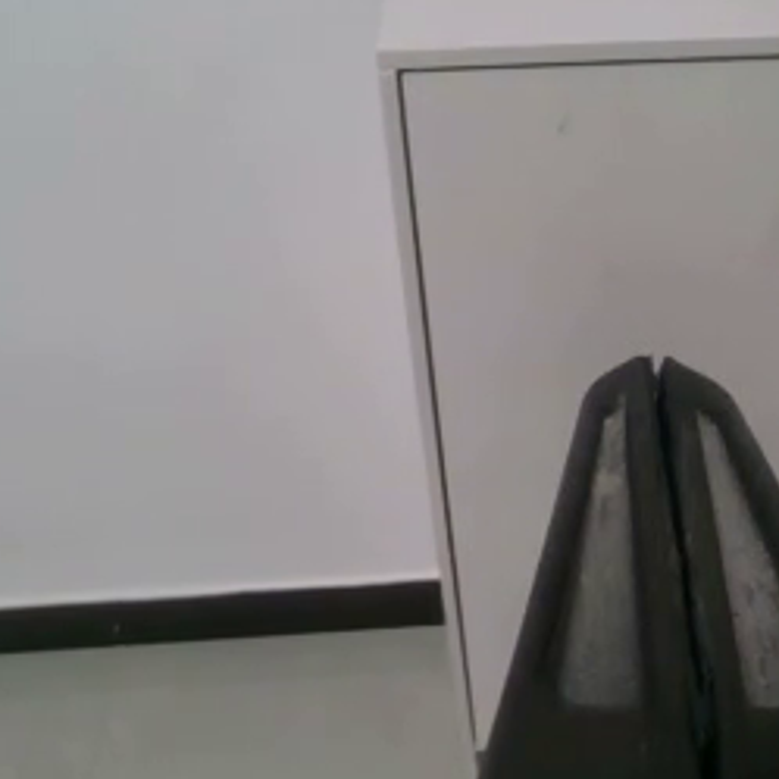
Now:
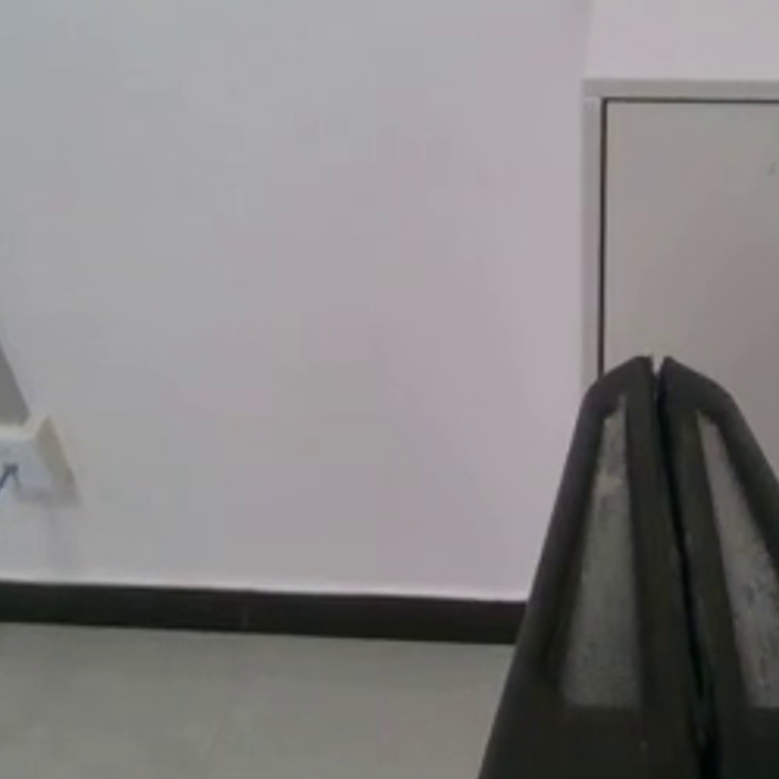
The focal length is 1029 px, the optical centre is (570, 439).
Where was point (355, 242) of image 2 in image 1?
[186, 237]
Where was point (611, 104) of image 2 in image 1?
[406, 76]
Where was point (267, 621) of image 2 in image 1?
[136, 630]
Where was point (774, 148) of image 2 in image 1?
[560, 108]
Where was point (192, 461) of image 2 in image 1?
[41, 473]
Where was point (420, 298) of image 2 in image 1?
[258, 289]
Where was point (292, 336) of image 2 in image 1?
[132, 336]
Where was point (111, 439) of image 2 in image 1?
out of view
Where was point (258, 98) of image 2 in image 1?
[72, 99]
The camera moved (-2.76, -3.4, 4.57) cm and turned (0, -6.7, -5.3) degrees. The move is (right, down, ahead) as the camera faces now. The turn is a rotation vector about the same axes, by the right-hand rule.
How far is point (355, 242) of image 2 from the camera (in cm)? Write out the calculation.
Same point in image 1: (186, 237)
Lens distortion: small
Without the rotation = (186, 237) rotated by (0, 6.7, 5.3) degrees = (337, 216)
Parallax in y = 216 − 242 = -26 px
Pixels from centre = 216 − 439 = -223 px
Depth = (focal length × move down − pixels from centre × move ahead) / parallax = (1029 × (-3.4) − (-223) × 4.57) / (-26) = (-3498.6 − (-1019.11)) / (-26) = -2479.49 / (-26) = 95.4 cm
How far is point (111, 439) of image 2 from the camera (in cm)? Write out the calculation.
Same point in image 1: out of view, so can't triangulate
Depth ≈ 112.9 cm
